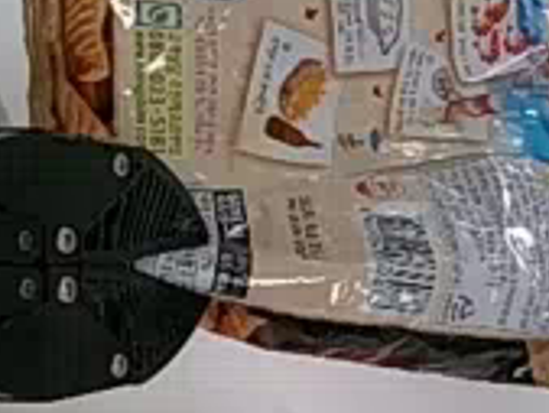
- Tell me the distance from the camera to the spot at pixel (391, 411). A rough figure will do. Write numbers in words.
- Thirty-nine centimetres.
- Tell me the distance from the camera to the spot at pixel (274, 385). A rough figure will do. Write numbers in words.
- Thirty-five centimetres.
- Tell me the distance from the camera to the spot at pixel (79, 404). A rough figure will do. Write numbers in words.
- Twenty-nine centimetres.
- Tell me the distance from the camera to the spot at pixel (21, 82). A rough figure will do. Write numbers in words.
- Thirty-five centimetres.
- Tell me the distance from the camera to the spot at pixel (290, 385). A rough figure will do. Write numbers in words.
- Thirty-five centimetres.
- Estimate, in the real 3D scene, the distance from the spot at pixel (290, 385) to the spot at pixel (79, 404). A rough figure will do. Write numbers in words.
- Ten centimetres.
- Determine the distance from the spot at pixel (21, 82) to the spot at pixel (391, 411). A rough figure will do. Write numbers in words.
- Twenty-five centimetres.
